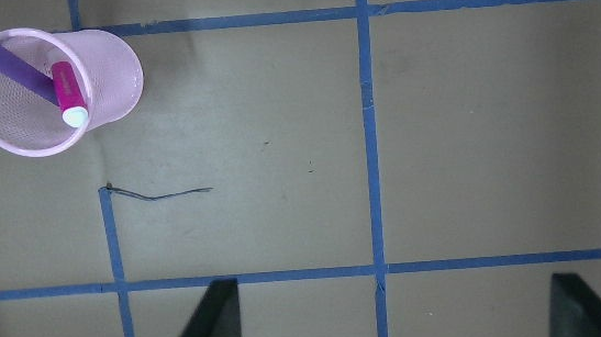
How far to the side of the end effector does the pink pen lie? Report lengths in cm. No need to be exact. Answer: Left: 20 cm
How far forward of the tool tip is the pink pen, along the tool axis? Report lengths in cm. No need to be exact. Answer: ~18 cm
